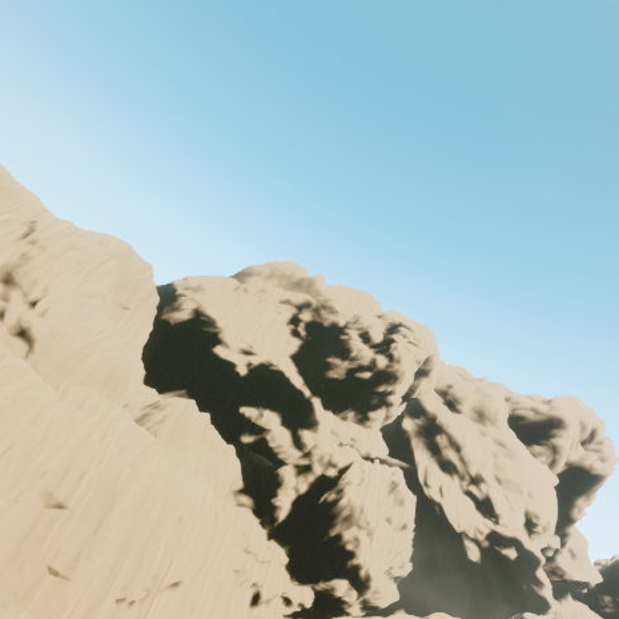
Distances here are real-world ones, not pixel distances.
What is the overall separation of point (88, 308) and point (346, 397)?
3252 centimetres

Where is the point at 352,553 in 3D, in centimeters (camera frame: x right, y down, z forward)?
(511, 2726, 5051)

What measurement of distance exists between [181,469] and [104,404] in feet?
31.3

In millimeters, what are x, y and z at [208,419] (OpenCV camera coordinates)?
(-10888, 12032, 49815)

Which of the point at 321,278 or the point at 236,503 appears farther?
the point at 321,278

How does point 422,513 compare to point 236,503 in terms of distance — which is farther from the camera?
point 422,513

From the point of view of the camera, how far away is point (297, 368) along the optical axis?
58772mm

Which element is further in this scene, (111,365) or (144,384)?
(144,384)

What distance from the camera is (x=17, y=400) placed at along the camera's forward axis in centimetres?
2374

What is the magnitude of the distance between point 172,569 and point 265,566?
18.5 m

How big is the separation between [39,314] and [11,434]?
1614 cm

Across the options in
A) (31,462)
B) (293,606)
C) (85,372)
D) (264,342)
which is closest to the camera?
(31,462)

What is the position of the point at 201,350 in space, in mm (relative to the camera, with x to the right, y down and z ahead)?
(-13642, 5148, 57547)

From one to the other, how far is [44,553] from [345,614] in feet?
136

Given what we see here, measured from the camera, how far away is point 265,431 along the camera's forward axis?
176ft

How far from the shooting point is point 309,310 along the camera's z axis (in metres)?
66.7

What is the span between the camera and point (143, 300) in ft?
177

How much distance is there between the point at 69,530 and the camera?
23.7 m

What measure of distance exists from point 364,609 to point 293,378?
2788 cm

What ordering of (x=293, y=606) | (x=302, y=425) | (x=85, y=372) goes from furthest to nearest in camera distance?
1. (x=302, y=425)
2. (x=293, y=606)
3. (x=85, y=372)

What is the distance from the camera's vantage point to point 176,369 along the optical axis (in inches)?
2268

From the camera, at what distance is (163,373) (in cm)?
5699

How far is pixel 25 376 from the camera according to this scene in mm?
26289
